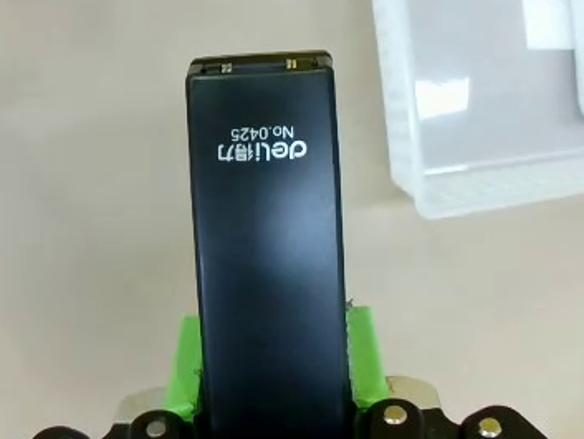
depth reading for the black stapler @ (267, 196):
11.2 cm
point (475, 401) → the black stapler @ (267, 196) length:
35.6 cm
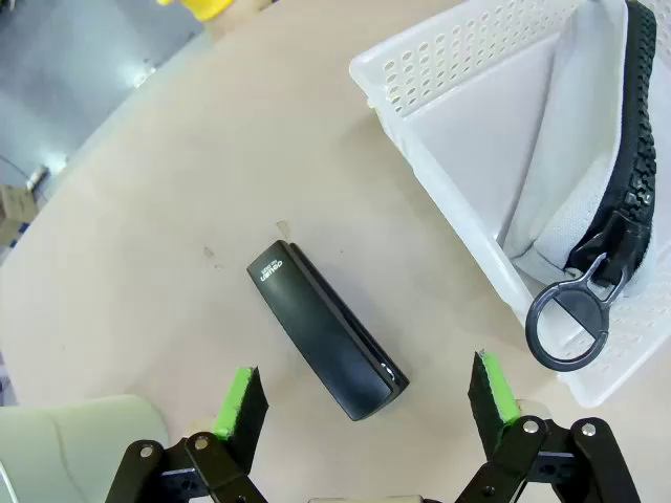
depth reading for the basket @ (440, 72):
22.4 cm
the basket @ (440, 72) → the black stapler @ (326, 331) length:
18.2 cm
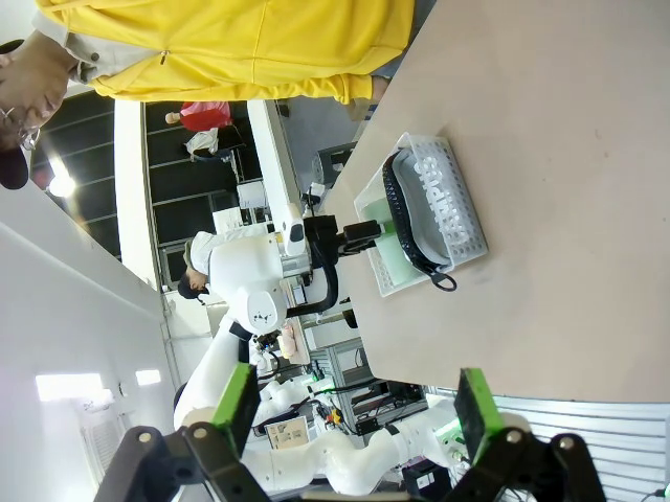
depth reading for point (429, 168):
49.2 cm
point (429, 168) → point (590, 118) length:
23.0 cm
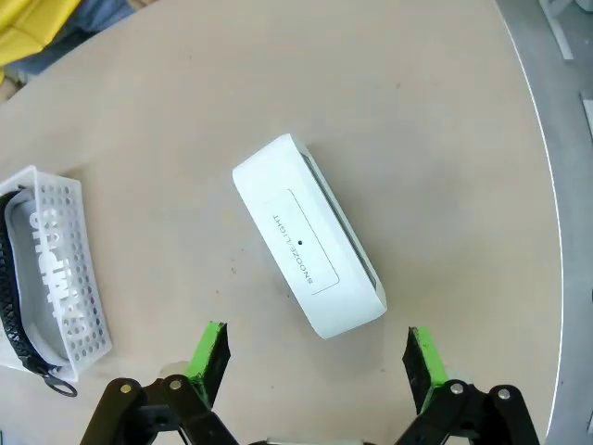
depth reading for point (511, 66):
20.6 cm
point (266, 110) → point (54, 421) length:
51.0 cm
